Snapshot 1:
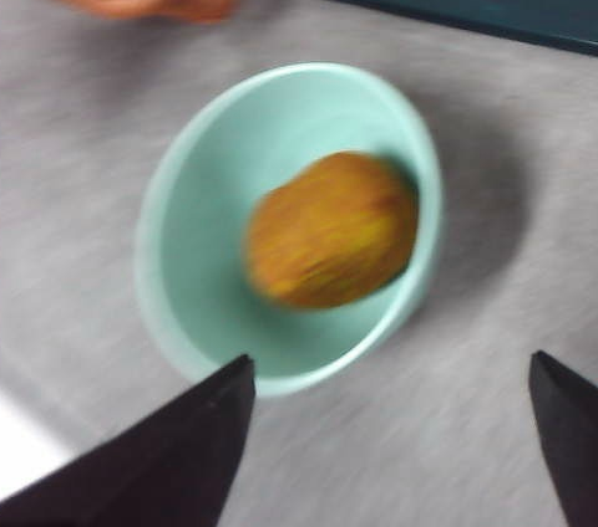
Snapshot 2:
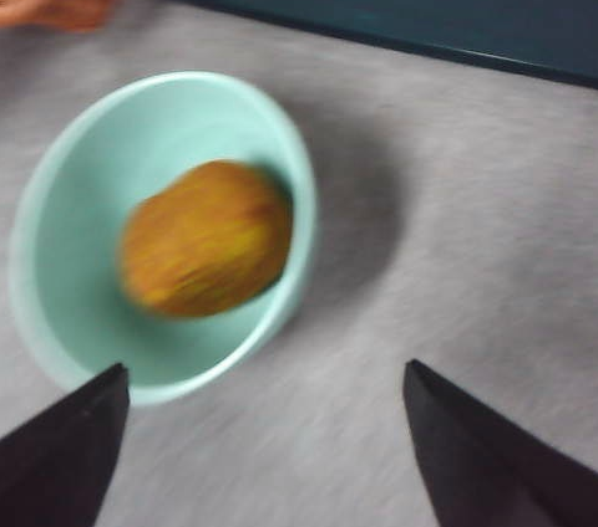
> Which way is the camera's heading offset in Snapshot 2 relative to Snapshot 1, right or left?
right
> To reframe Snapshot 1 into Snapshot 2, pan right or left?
right
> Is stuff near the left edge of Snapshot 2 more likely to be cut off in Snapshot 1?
no
